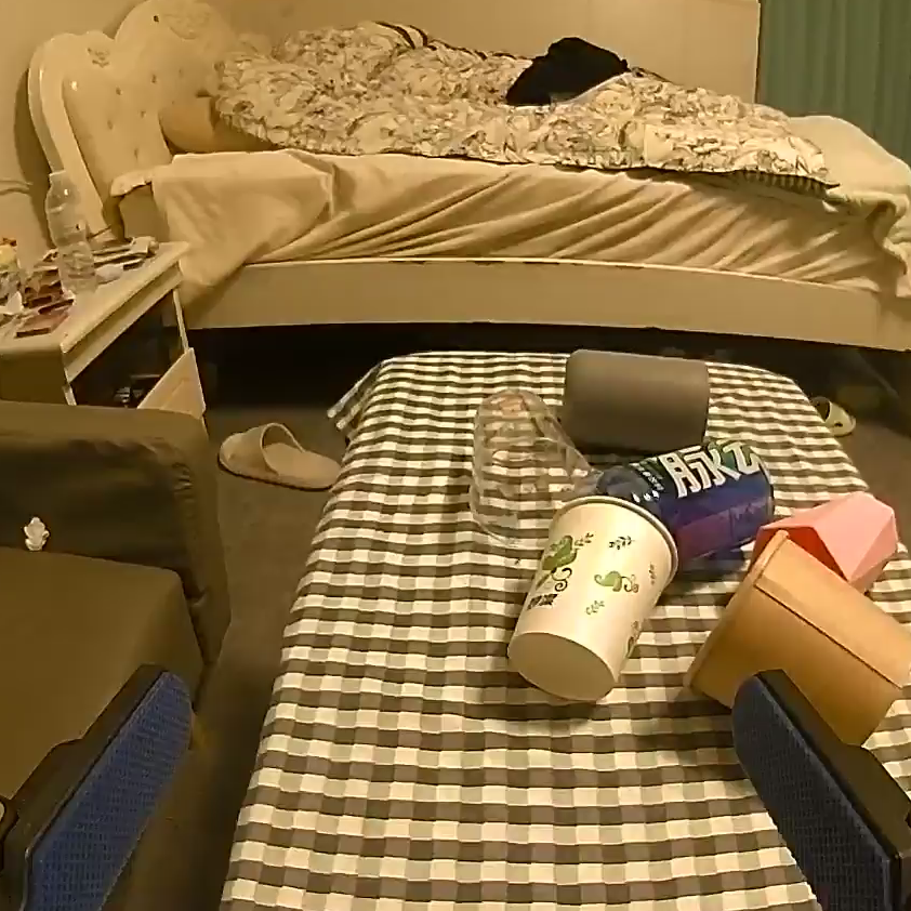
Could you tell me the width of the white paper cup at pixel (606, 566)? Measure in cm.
5.7

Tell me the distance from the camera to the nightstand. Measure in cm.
90.9

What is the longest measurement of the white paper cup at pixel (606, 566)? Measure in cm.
10.0

